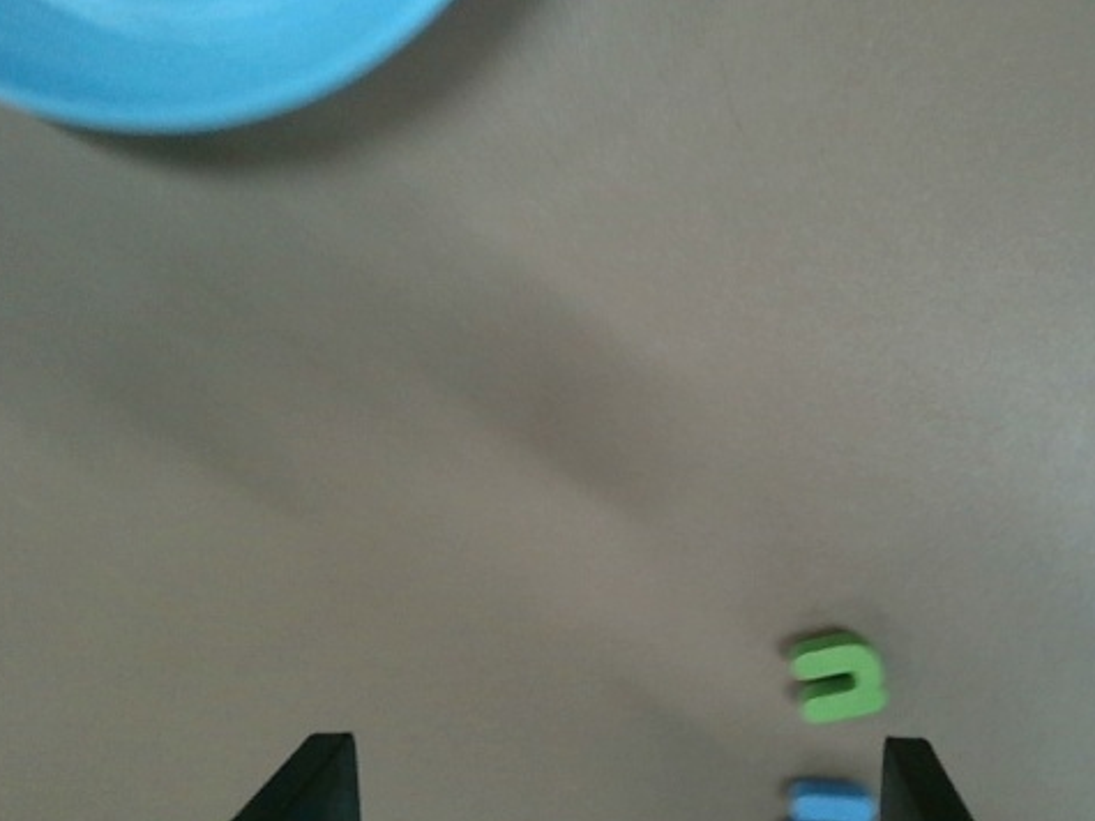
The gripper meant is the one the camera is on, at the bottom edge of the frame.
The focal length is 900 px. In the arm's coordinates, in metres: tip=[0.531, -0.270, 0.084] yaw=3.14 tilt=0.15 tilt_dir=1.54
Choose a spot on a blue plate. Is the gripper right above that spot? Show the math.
Blue plate: pixel (102, 8)
Where the gripper would land: (640, 593)
Offset right in the picture ≈ -0.120 m
Offset up in the picture ≈ 0.154 m
Picture right, in the arm's axes = (cos(yaw), sin(yaw)) = (cos(3.14), sin(3.14)) = (-1.000, 0.002)
Picture up, in the arm's axes = (-sin(yaw), cos(yaw)) = (-0.002, -1.000)
Move = offset right × picture right + offset up × picture up = -0.120 × (-1.000, 0.002) + 0.154 × (-0.002, -1.000) = (0.120, -0.154) m
Goal = tip + move = (0.531, -0.270) + (0.120, -0.154) = (0.651, -0.424) m
Length of the move = √(0.120² + (-0.154)²) = 0.195 m
Lined up (within 0.02 m)? 0.195 ≥ 0.02, so no
